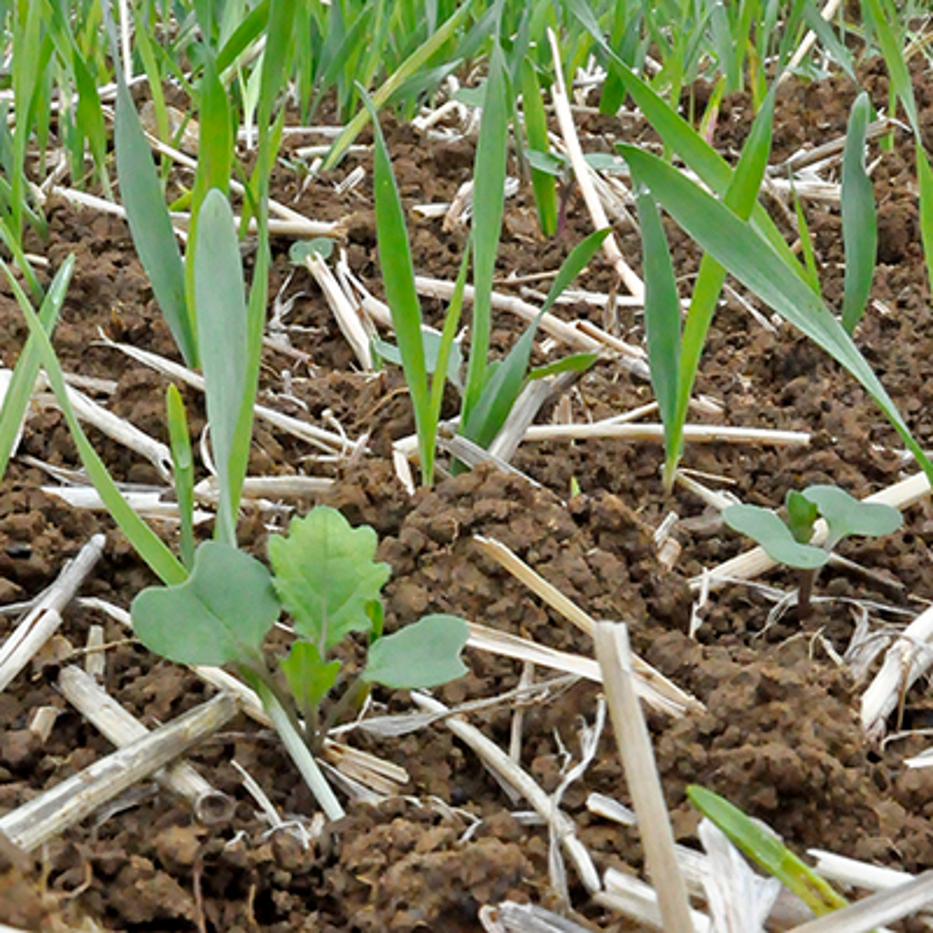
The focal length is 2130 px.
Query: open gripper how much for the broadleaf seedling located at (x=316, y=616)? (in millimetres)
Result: Approximately 60 mm.
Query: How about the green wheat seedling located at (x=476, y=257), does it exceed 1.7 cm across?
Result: Yes
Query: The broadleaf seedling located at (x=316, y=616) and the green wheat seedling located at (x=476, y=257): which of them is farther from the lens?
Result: the green wheat seedling
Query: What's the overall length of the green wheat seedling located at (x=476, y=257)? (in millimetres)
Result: I'd put the green wheat seedling located at (x=476, y=257) at 98 mm.
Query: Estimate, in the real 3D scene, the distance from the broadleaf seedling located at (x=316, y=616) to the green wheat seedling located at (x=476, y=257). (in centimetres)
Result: My estimate is 11.9 cm.
